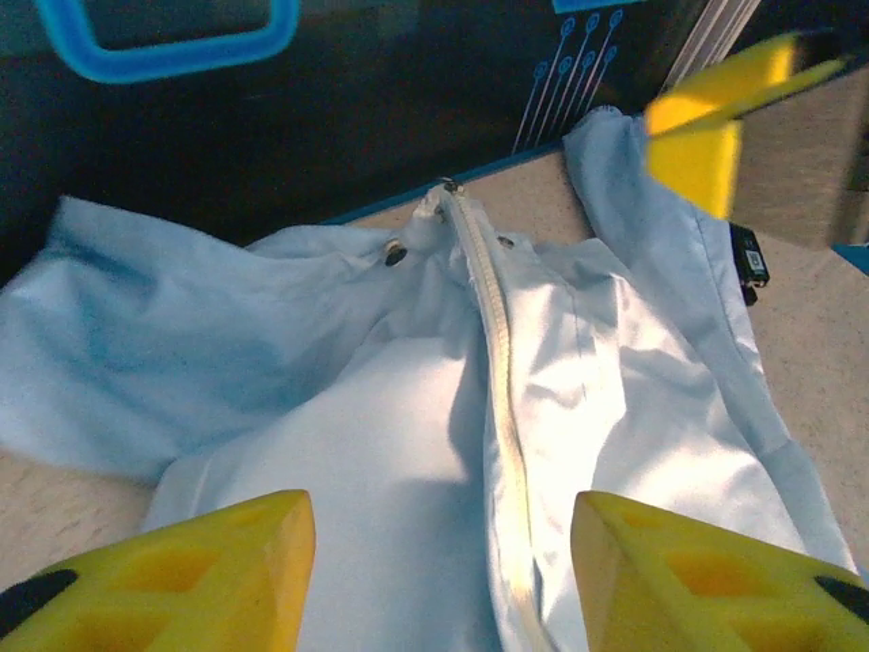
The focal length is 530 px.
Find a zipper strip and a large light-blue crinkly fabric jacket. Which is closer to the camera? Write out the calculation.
Zipper strip: at (513, 546), depth ≈ 22.7 cm
Large light-blue crinkly fabric jacket: at (463, 386), depth ≈ 25.4 cm
Compare the depths: 22.7 < 25.4
Closer to the camera: zipper strip
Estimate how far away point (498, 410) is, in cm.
23.6
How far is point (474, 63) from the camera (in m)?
0.447
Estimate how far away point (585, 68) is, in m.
0.556
